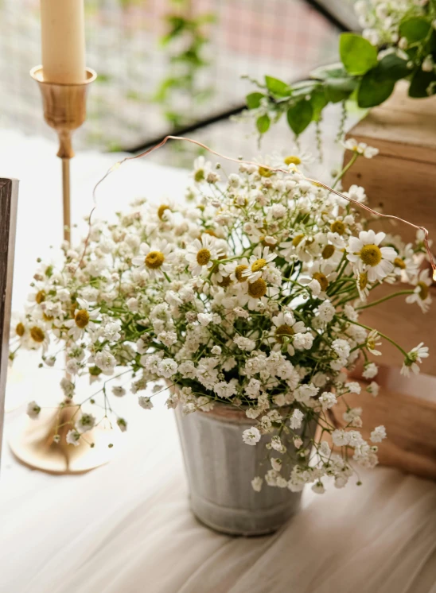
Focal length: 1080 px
How wide is the white daisy flower at column 371, row 255, for grasping purposes?
Looks like 34 millimetres.
The gray ceramic pot at column 230, row 474 — how wide is it in reality?
115 millimetres or so.
Does the brass candle holder at column 47, row 425 measure wider than 35 millimetres across? Return a boolean.
true
